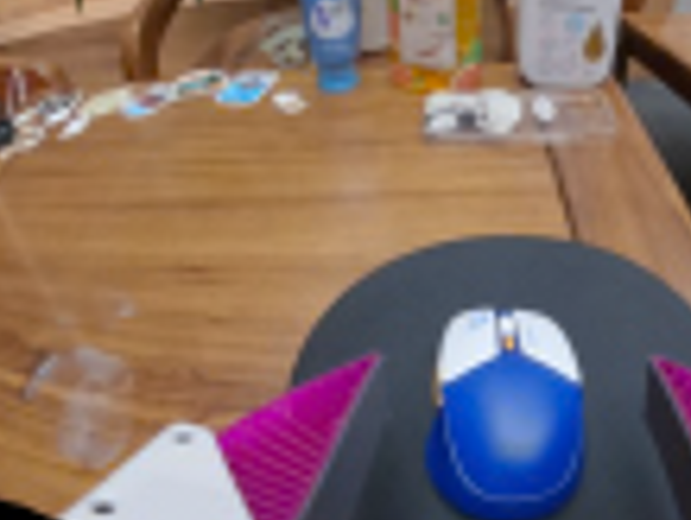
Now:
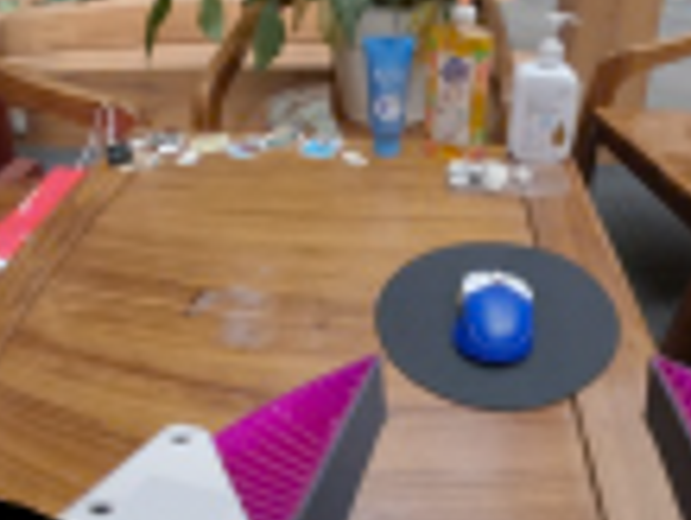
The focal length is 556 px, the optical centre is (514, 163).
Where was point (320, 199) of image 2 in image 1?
[226, 174]
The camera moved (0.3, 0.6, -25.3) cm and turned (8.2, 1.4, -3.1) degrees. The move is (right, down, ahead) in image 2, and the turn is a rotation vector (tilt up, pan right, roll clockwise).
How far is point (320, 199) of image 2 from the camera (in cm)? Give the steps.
In image 1: (226, 174)
Lens distortion: too large to triangulate
Depth by eye ≈ 61.1 cm
